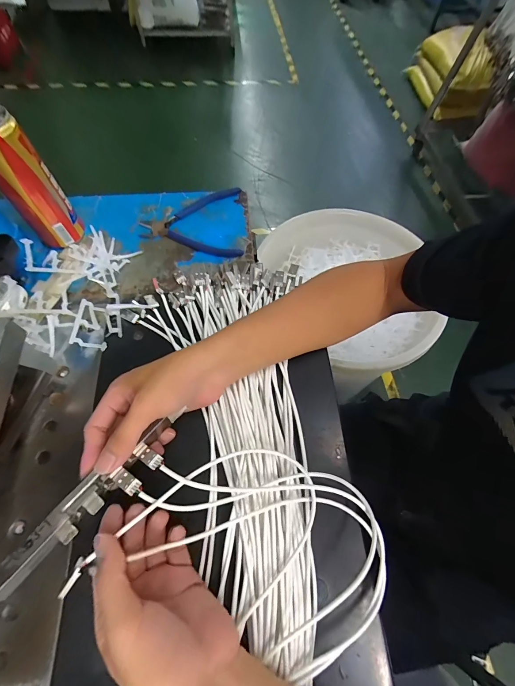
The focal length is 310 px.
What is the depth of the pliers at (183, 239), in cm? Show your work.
Edge pixels: (141, 224), (243, 253)
Actual size across the line of sight ≈ 15.2 cm
Size in the image = √((243 − 141)² + (253 − 224)²) = 106 px
Depth = focal length × actual size ÷ size in the image = 310 × 15.2 ÷ 106 = 44.5 cm
